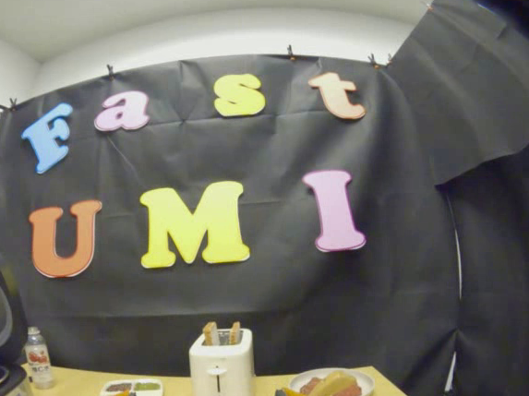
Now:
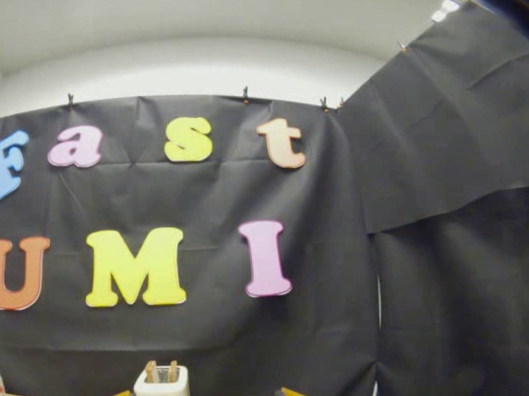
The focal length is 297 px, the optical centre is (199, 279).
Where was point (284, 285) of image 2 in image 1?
[358, 238]
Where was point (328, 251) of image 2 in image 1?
[400, 204]
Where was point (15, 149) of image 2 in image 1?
[59, 120]
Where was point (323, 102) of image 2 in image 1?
[372, 59]
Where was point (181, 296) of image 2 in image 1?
[244, 253]
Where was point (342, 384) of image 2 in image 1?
[420, 354]
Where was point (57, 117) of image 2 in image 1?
[99, 87]
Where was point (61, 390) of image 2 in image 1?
[113, 360]
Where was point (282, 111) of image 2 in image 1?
[331, 66]
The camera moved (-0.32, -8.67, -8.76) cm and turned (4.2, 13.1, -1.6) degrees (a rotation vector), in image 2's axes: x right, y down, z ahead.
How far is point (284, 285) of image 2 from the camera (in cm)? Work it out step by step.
Same point in image 1: (358, 238)
Lens distortion: too large to triangulate
Depth: about 101.0 cm
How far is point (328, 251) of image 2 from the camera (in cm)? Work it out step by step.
Same point in image 1: (400, 204)
Lens distortion: too large to triangulate
Depth: about 104.5 cm
